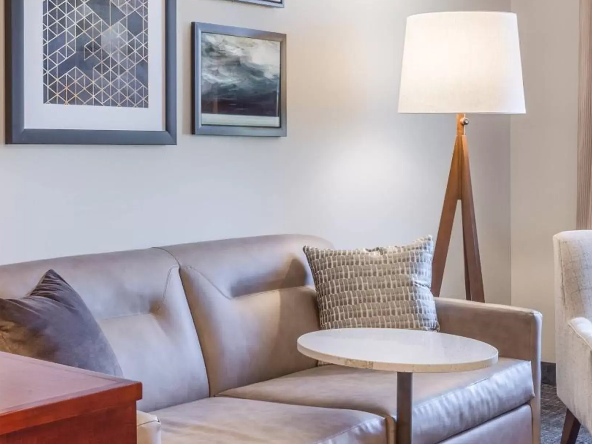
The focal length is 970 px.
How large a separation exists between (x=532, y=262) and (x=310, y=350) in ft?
8.77

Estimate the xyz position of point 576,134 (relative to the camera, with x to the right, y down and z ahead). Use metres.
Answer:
(1.35, -0.42, 4.66)

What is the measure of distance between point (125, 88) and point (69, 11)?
301 mm

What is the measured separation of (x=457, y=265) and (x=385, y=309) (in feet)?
5.11

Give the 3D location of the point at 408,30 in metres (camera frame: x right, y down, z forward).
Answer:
(0.42, -0.72, 3.61)

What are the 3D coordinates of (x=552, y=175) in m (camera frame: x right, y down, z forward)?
(1.26, -0.23, 4.76)

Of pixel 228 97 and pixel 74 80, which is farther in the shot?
pixel 228 97

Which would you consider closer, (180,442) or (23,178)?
(180,442)

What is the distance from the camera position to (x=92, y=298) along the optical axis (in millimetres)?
2548

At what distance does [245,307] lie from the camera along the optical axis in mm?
2963

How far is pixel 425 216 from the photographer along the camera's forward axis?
4380 mm

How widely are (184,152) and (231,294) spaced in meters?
0.55

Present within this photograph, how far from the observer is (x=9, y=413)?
1.30m

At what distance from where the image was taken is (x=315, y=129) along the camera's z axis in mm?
3753

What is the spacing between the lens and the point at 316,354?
7.98ft

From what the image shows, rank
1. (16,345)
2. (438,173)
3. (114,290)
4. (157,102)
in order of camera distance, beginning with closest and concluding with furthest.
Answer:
(16,345) < (114,290) < (157,102) < (438,173)

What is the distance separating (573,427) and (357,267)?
1222 mm

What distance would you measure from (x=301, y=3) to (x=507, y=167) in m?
1.71

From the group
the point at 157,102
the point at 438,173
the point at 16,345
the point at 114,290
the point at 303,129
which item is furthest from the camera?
the point at 438,173

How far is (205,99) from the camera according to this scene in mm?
3266

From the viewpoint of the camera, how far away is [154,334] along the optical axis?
265 cm

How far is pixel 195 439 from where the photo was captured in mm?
2249

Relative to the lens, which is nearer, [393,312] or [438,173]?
[393,312]
